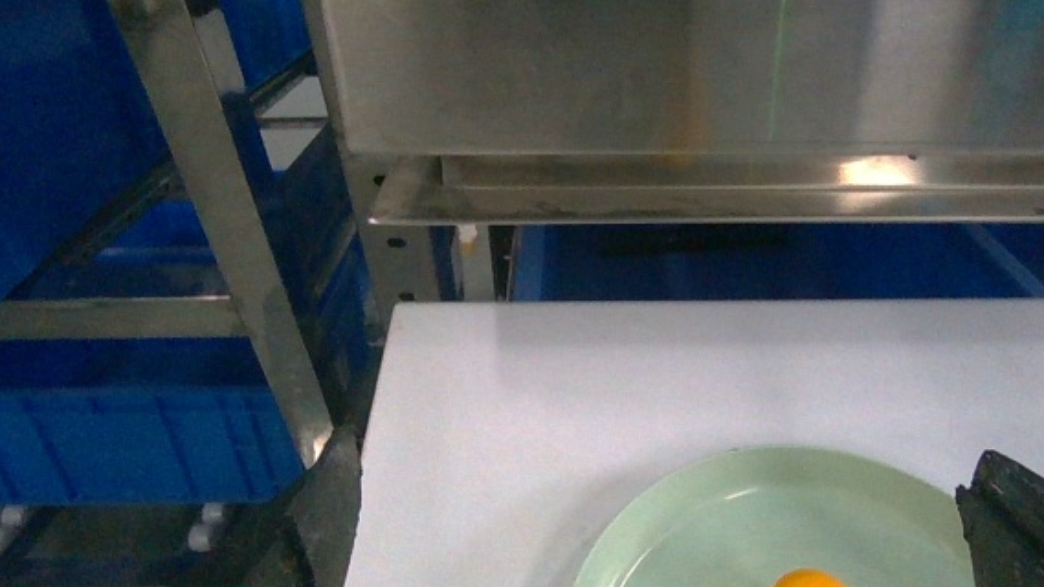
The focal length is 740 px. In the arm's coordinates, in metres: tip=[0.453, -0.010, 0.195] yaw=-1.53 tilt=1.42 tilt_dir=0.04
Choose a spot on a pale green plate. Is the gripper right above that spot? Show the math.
Pale green plate: at (685, 547)
Spot straight below the gripper: below the image
Gap right in the image ≈ 0.029 m
Gap up in the image ≈ 0.103 m
Image right, in the arm's axes = (cos(yaw), sin(yaw)) = (cos(-1.53), sin(-1.53)) = (0.041, -0.999)
Image up, in the arm's axes = (-sin(yaw), cos(yaw)) = (0.999, 0.041)
Move = gap right * image right + gap up * image up = 0.029 * (0.041, -0.999) + 0.103 * (0.999, 0.041) = (0.104, -0.025) m
Target = tip + move = (0.453, -0.010) + (0.104, -0.025) = (0.557, -0.035) m
Length of the move = sqrt(0.104^2 + (-0.025)^2) = 0.107 m
Lined up (within 0.02 m)? 0.107 >= 0.02, so no
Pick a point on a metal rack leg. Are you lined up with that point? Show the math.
Metal rack leg: at (210, 178)
Spot straight below the gripper: below the image
Gap right in the image ≈ -0.225 m
Gap up in the image ≈ 0.323 m
Image right, in the arm's axes = (cos(yaw), sin(yaw)) = (cos(-1.53), sin(-1.53)) = (0.041, -0.999)
Image up, in the arm's axes = (-sin(yaw), cos(yaw)) = (0.999, 0.041)
Move = gap right * image right + gap up * image up = -0.225 * (0.041, -0.999) + 0.323 * (0.999, 0.041) = (0.313, 0.238) m
Target = tip + move = (0.453, -0.010) + (0.313, 0.238) = (0.766, 0.228) m
Length of the move = sqrt(0.313^2 + 0.238^2) = 0.393 m
Lined up (within 0.02 m)? 0.393 >= 0.02, so no
